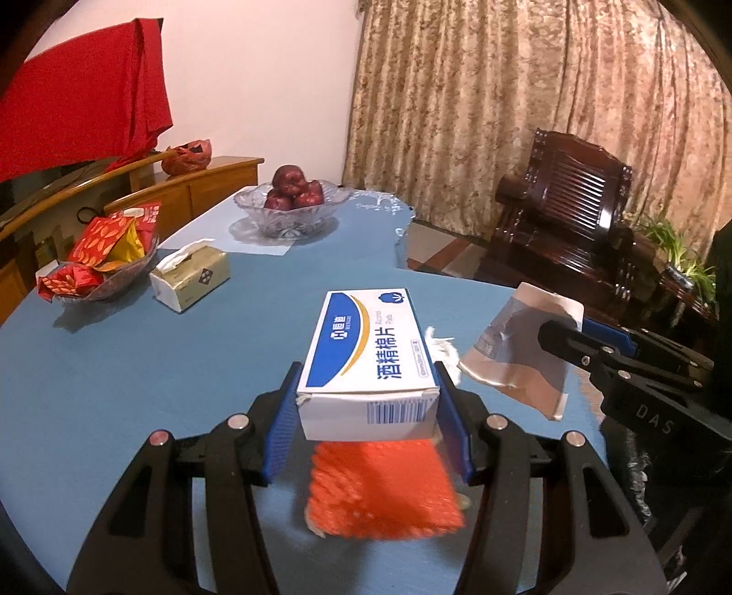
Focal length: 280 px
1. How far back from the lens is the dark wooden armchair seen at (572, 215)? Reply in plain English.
I'd estimate 1.34 m.
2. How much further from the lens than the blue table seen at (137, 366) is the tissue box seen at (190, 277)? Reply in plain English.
Depth difference is 0.09 m.
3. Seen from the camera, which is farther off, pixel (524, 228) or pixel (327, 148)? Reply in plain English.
That's pixel (327, 148).
